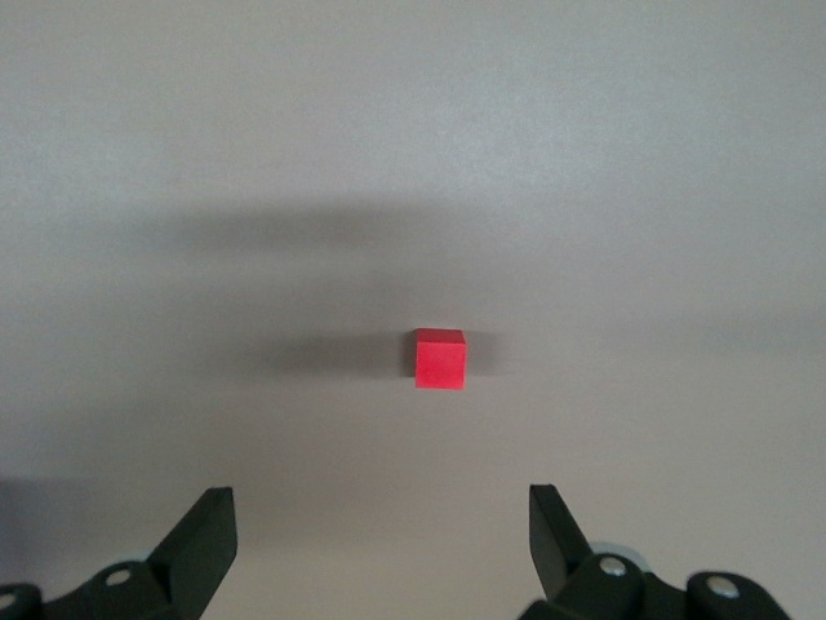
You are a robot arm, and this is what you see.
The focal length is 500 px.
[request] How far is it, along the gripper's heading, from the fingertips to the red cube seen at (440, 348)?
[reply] Roughly 19.3 centimetres
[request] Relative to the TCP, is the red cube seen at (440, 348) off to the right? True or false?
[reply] True
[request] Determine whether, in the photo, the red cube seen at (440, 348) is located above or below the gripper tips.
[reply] Above
